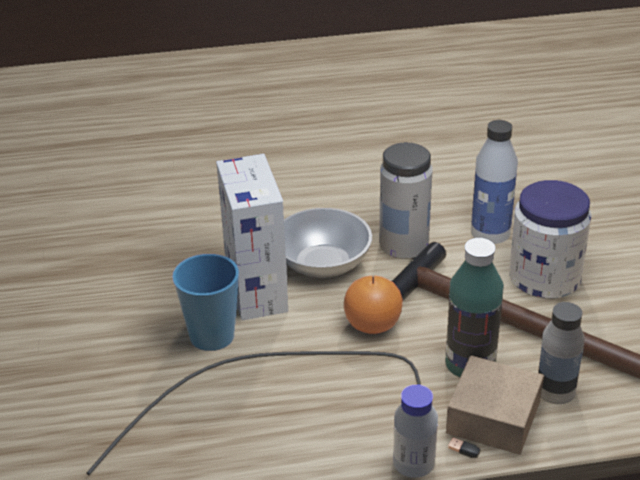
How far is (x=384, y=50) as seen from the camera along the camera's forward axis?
1.83 m

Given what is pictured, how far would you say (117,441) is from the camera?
1.15 metres

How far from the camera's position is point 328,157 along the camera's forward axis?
1574 millimetres

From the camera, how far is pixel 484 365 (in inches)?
46.10

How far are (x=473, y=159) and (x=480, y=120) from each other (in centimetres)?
10.7

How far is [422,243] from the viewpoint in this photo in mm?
1372

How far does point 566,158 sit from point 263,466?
68.7 centimetres

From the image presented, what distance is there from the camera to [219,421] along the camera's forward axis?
1.17 m

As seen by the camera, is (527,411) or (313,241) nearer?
(527,411)

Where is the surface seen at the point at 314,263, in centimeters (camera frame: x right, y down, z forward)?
(-0.7, 2.9, 137.5)

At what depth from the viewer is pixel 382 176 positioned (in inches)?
52.22

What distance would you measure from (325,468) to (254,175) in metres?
0.34

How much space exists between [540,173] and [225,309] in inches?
21.18

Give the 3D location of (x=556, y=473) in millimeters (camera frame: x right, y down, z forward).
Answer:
(238, 235, 1118)

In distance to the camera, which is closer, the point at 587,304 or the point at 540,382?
the point at 540,382

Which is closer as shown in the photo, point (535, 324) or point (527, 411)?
point (527, 411)

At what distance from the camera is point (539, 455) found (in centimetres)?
112.4
